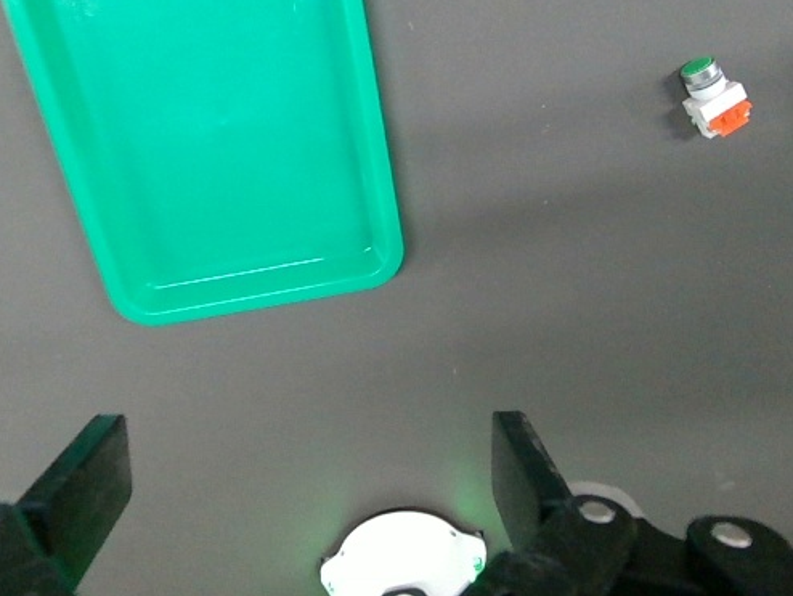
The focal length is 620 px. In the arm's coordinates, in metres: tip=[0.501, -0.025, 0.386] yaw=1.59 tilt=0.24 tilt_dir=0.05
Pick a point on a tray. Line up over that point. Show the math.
Tray: pixel (191, 31)
Where the gripper would land: (335, 145)
Gap right in the image: about -0.113 m
Gap up in the image: about 0.096 m
Image right, in the arm's axes = (cos(yaw), sin(yaw)) = (cos(1.59), sin(1.59)) = (-0.019, 1.000)
Image up, in the arm's axes = (-sin(yaw), cos(yaw)) = (-1.000, -0.019)
Move = gap right * image right + gap up * image up = -0.113 * (-0.019, 1.000) + 0.096 * (-1.000, -0.019) = (-0.094, -0.115) m
Goal = tip + move = (0.501, -0.025) + (-0.094, -0.115) = (0.407, -0.140) m
Length of the move = sqrt((-0.094)^2 + (-0.115)^2) = 0.149 m
Lined up already (within 0.02 m)? 0.149 >= 0.02, so no
